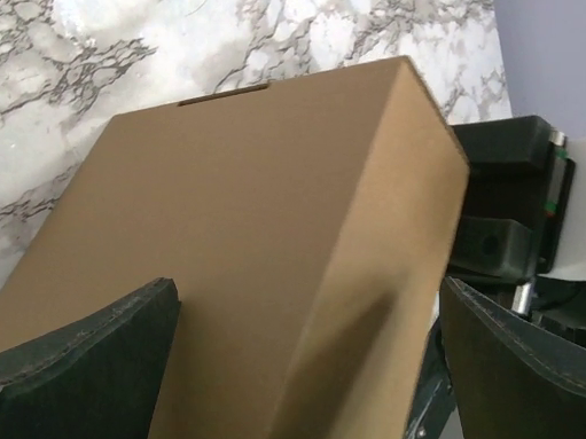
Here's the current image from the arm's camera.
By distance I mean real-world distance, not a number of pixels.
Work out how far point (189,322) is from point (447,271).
About 10.8 cm.
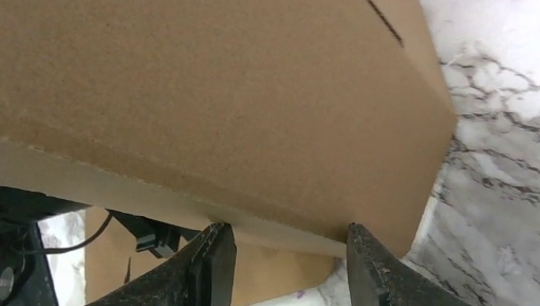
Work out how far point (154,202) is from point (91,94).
About 4.0 cm.
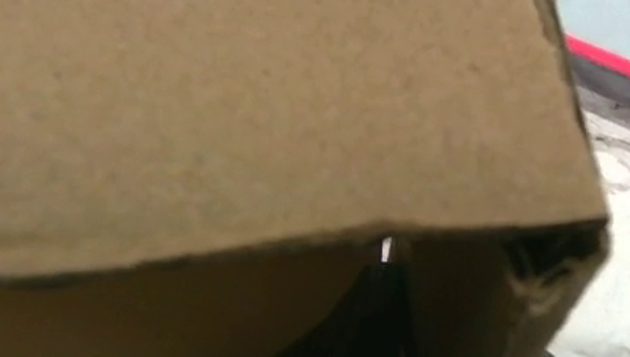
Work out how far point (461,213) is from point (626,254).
About 21.2 cm.
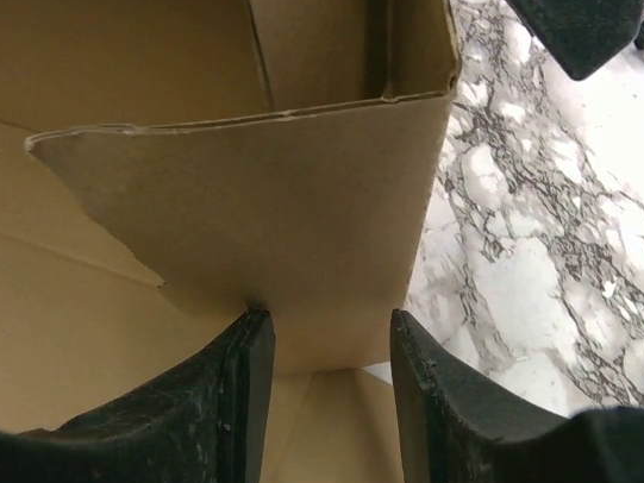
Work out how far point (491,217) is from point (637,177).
About 8.5 cm.
